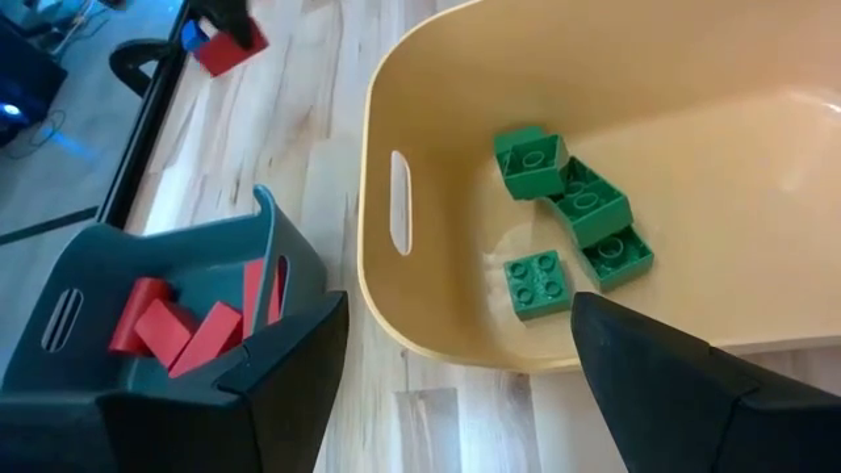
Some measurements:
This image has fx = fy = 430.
To aim at the yellow tray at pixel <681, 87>, where should the TCP go, across and up or down? Give it in centimeters.
=> Right by 15.1cm; up by 5.5cm.
What direction, left or right, puts the gripper in line with the green block at pixel <539, 289>?
=> Right.
